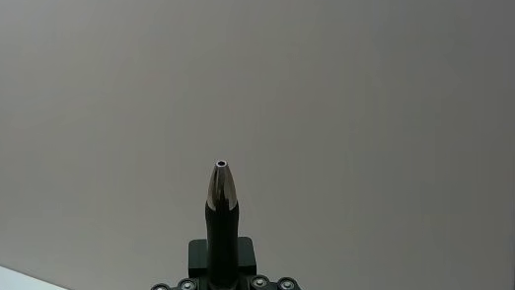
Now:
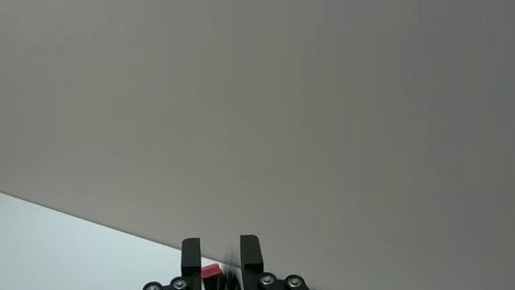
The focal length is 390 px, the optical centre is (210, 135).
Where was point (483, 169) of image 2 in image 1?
[367, 243]
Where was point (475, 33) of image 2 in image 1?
[350, 141]
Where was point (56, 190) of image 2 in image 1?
[18, 252]
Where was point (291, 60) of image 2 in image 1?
[224, 150]
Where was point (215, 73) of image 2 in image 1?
[165, 156]
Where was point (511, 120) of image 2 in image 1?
[381, 207]
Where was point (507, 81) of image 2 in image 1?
[375, 177]
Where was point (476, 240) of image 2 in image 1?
out of view
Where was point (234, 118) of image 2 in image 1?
[180, 194]
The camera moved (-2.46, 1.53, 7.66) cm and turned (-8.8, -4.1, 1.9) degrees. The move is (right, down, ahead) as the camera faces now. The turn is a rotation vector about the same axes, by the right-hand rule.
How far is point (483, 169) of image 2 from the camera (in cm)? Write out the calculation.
Same point in image 1: (367, 243)
Lens distortion: small
With the camera's turn undone = (367, 243) rotated by (8.8, 4.1, -1.9) degrees = (398, 177)
Shift in x = 398 - 483 = -85 px
Pixels from centre = 398 - 210 = 188 px
Depth = (focal length · move right - pixels from centre · move ahead) / shift = (390 · (-2.46) - 188 · 7.66) / (-85) = (-959.4 - 1440.08) / (-85) = -2399.48 / (-85) = 28.2 cm
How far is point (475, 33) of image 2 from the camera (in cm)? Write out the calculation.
Same point in image 1: (350, 141)
Lens distortion: small
With the camera's turn undone = (350, 141) rotated by (8.8, 4.1, -1.9) degrees = (383, 75)
Shift in x = 383 - 475 = -92 px
Pixels from centre = 383 - 210 = 173 px
Depth = (focal length · move right - pixels from centre · move ahead) / shift = (390 · (-2.46) - 173 · 7.66) / (-92) = (-959.4 - 1325.18) / (-92) = -2284.58 / (-92) = 24.8 cm
